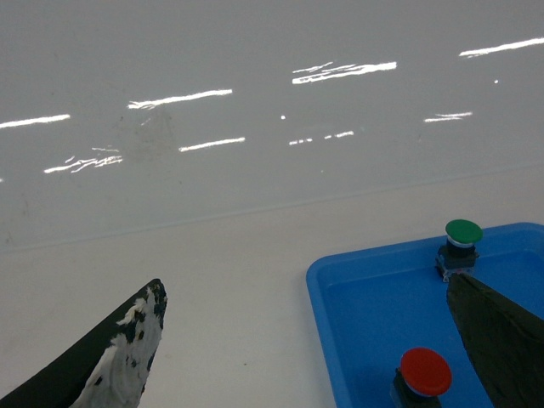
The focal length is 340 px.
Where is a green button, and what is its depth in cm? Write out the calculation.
Pixel: (463, 231)
Endpoints: (446, 231), (482, 231)
Size in pixels = 482 - 446 = 36 px
Actual size ≈ 3.9 cm
Depth = focal length * actual size / size in pixels = 340 * 3.9 / 36 = 36.8 cm
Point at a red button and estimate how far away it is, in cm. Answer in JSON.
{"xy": [426, 371], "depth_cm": 27.0}
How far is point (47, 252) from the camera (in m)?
0.581
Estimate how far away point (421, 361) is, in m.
0.276
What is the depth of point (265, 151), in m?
0.589
